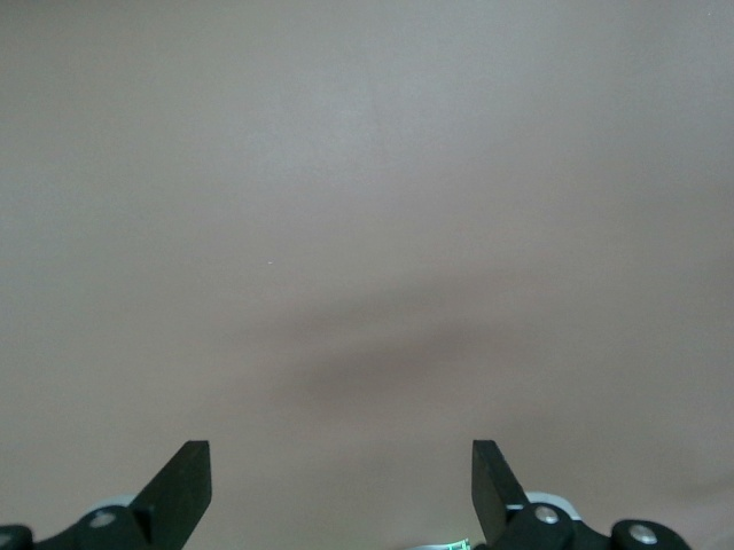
The distance from the camera to point 426,104 is twenty-one inches.
The distance from the camera to point 345,438 is twenty-four inches.
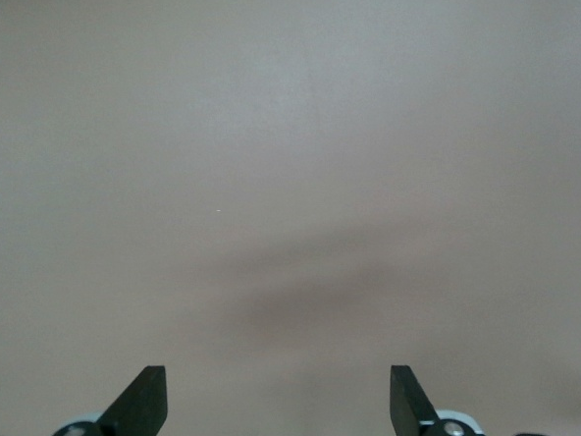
The distance from the camera to point 363,282 is twenty-three inches.
The distance from the camera to point 119,241 is twenty-three inches.
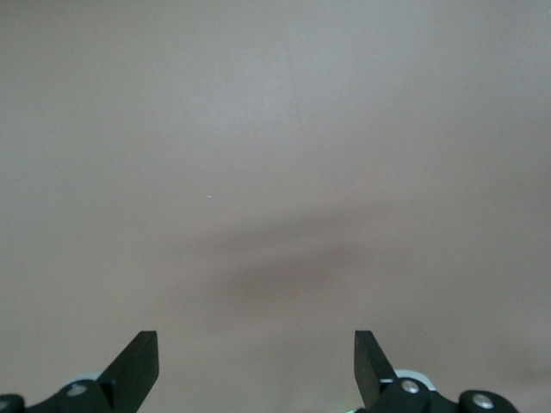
The distance from the camera to point 193,381 is twenty-five inches.
The distance from the camera to point 432,251 is twenty-three inches.
